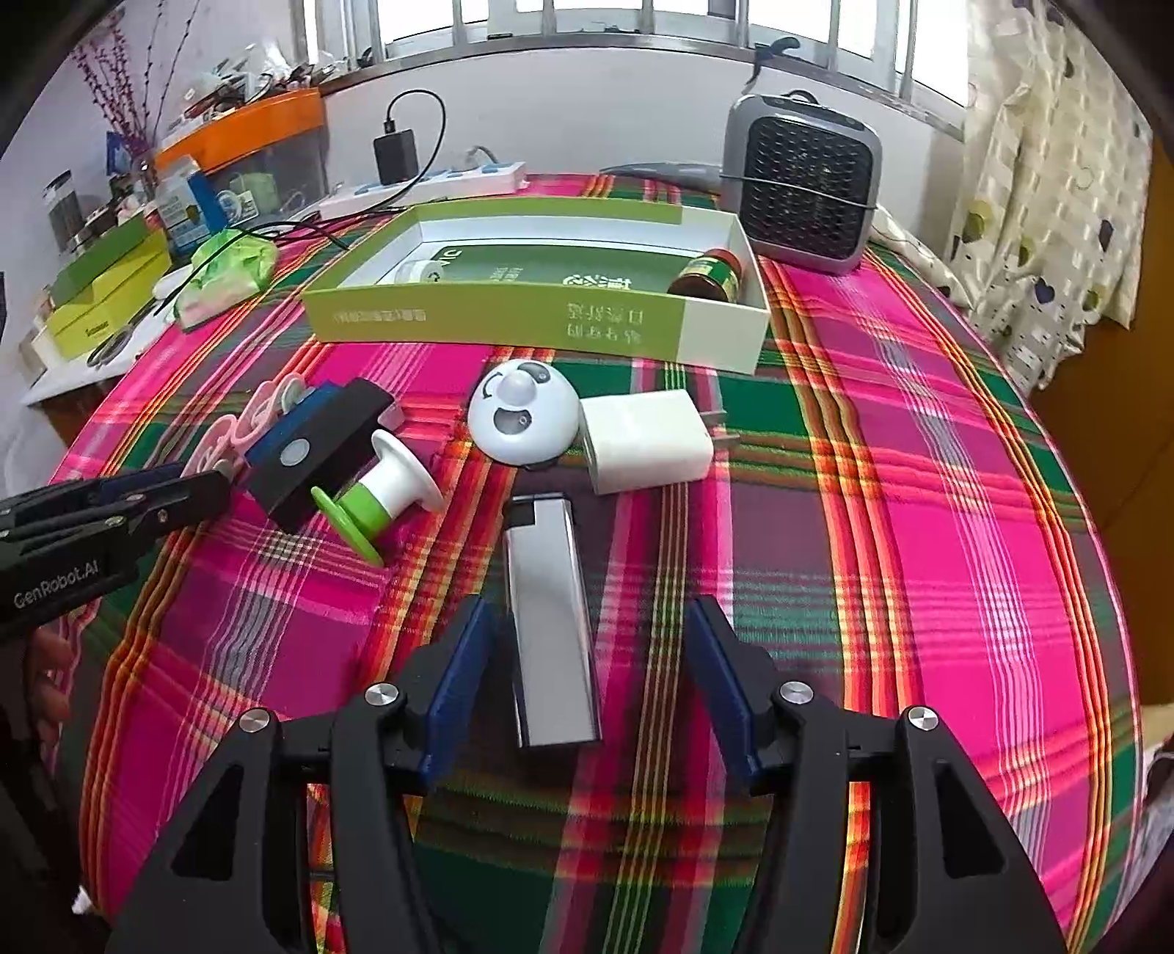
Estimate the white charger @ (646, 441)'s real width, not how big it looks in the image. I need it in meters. Approx. 0.042 meters
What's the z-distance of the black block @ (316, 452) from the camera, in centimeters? Approx. 13.9 centimeters
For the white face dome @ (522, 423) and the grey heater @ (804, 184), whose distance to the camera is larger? The grey heater
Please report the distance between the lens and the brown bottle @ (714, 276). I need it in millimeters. Approx. 192 millimeters
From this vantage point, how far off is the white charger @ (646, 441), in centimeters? Approx. 14.1 centimeters
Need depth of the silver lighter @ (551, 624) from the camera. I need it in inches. Approx. 4.5 inches
